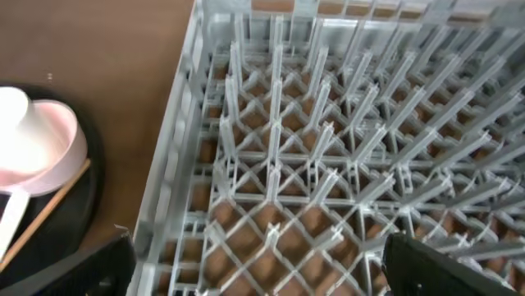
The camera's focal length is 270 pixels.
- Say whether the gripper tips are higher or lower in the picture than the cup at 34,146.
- lower
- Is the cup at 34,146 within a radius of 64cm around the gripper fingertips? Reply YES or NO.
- YES
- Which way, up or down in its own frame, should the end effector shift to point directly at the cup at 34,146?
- down
